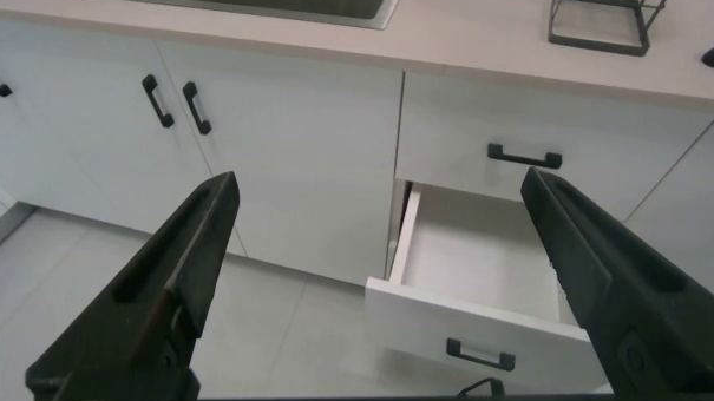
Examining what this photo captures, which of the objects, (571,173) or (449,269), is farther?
(449,269)

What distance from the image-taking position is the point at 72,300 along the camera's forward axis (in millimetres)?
1119

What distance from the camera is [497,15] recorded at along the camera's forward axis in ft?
1.94

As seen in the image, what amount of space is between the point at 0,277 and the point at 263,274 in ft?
2.62

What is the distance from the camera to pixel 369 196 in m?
0.75

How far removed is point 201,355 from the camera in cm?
102.4

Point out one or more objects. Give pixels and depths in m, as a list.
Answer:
- drawer [479, 273]: 0.783 m

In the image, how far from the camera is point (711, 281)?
2.379 ft

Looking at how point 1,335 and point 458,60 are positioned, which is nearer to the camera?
point 458,60

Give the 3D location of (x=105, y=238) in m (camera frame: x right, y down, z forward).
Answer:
(-0.819, 0.125, 1.248)

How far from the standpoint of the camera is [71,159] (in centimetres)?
91.8

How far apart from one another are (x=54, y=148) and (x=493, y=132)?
0.97 metres

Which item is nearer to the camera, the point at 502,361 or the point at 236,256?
the point at 502,361

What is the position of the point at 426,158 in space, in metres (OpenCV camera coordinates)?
(0.114, -0.069, 0.643)

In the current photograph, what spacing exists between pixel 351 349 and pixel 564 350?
60.7 centimetres

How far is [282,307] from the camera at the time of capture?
1.11m

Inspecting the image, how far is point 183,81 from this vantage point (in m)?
0.64

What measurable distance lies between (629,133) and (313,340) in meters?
0.86
